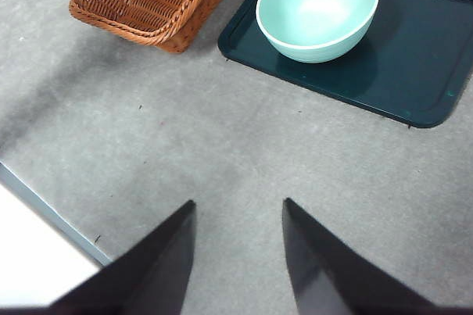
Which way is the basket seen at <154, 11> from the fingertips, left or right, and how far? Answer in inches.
left by 4.7 in
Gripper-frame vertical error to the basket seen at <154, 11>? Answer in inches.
up by 1.7 in
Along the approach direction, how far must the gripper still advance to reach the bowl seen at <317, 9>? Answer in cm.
31.9 cm
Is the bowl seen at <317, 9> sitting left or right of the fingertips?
right
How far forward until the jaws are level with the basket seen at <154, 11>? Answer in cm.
42.4 cm
